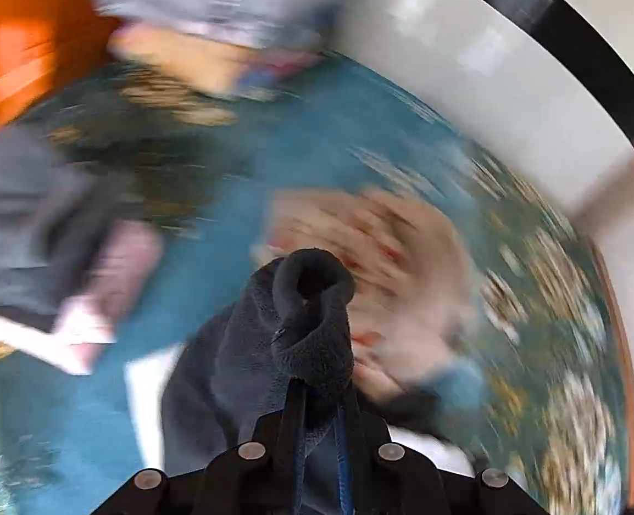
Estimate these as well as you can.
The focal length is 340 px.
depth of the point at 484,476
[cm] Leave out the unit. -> 5.8
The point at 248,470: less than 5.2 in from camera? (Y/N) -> Y
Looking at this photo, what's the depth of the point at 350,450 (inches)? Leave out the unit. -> 2.9
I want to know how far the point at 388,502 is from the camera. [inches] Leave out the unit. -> 2.3
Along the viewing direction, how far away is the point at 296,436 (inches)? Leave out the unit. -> 3.1
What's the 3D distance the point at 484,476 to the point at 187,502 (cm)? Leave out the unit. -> 6.8
